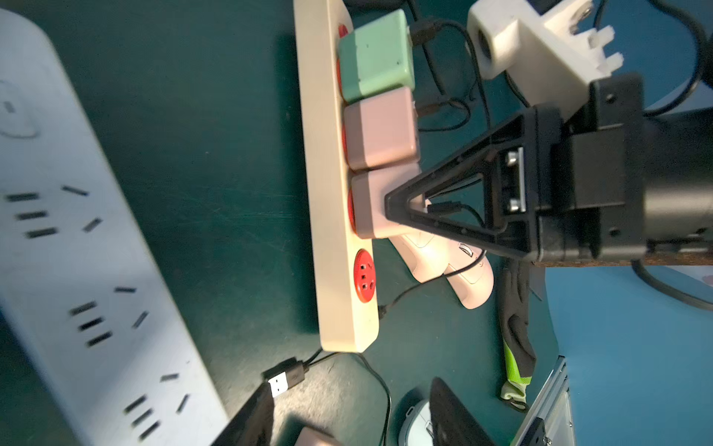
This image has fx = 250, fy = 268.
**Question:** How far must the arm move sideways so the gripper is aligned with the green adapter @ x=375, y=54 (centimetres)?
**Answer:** right by 1.4 cm

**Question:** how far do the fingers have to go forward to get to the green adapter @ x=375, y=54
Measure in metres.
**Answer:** roughly 0.121 m

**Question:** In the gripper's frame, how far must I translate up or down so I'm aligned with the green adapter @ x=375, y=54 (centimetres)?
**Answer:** up by 11.4 cm

